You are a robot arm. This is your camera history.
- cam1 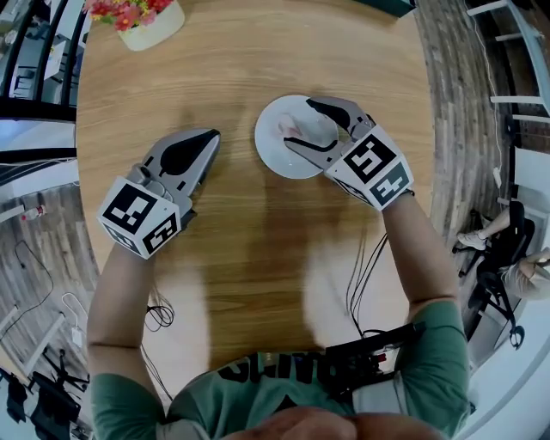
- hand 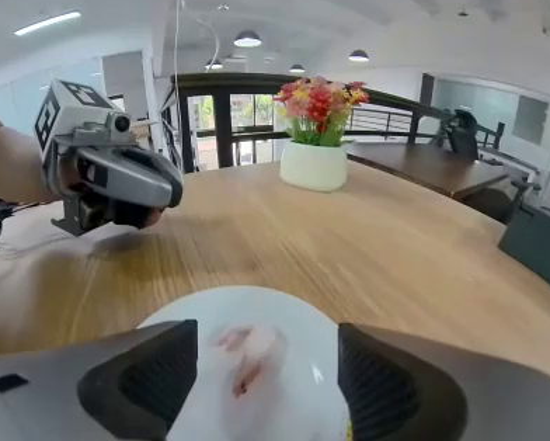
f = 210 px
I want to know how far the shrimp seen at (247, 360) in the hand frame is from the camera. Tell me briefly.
Roughly 11.2 centimeters from the viewpoint.
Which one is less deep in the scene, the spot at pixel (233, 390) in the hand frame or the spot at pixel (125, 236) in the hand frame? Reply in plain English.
The spot at pixel (233, 390) in the hand frame, by the look of it.
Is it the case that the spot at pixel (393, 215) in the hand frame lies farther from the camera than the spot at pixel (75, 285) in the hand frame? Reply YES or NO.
YES
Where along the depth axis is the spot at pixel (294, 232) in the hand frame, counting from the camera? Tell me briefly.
25.5 centimeters.
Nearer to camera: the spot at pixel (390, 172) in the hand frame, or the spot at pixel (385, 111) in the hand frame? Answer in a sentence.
The spot at pixel (390, 172) in the hand frame is closer.
